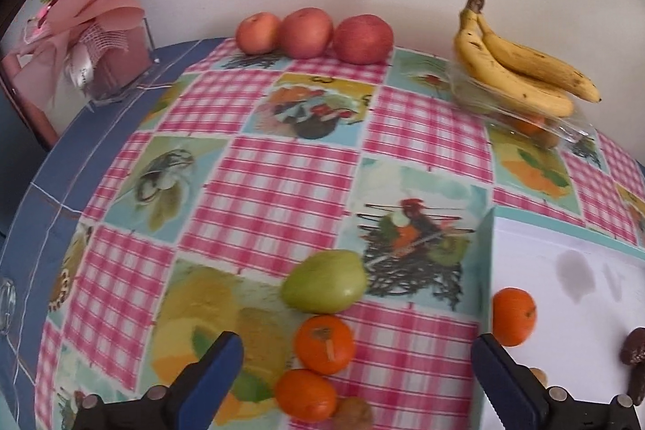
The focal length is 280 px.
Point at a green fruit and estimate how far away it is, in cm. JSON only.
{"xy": [328, 282], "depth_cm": 15.5}
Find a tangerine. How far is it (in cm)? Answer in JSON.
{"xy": [513, 306], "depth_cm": 15.1}
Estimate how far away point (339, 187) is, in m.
0.22
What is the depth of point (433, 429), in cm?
15.2
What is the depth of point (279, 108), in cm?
25.0
